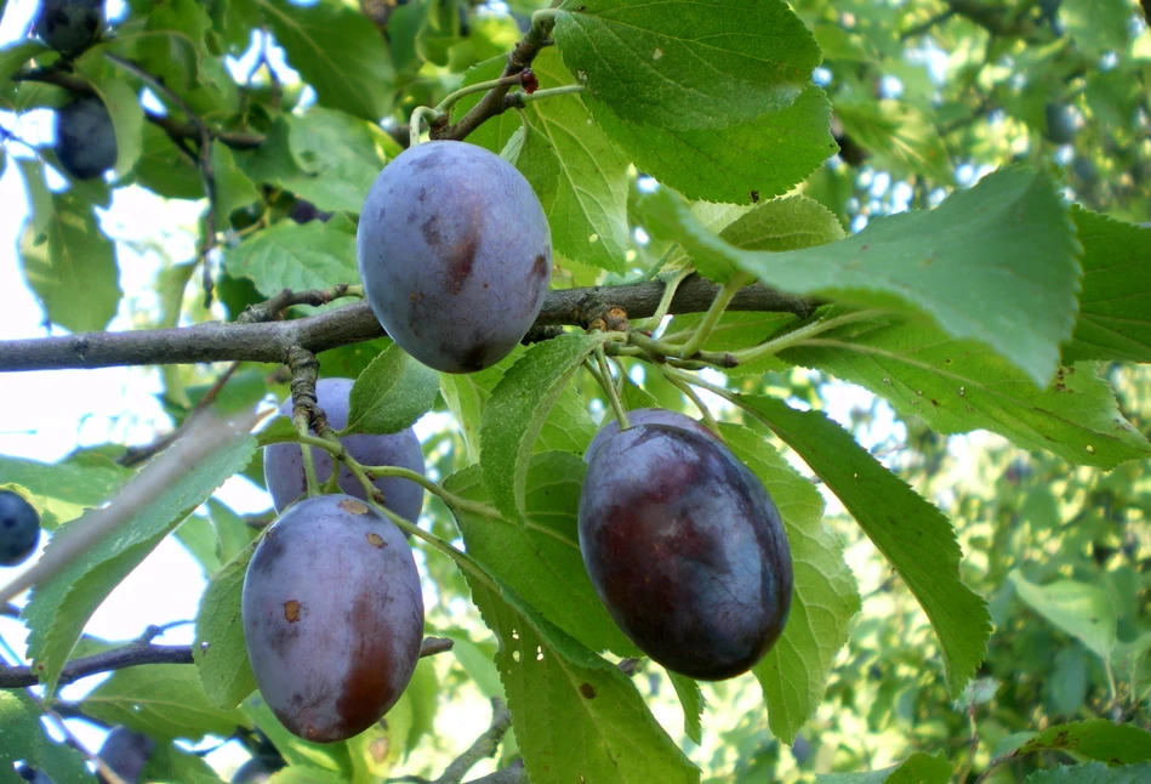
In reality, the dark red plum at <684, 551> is 3.0 cm wide.
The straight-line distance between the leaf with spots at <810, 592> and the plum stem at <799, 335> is 5.0 cm.
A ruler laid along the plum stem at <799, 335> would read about 2.7 cm.
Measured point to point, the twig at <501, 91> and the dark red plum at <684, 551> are 9.1 cm apart.
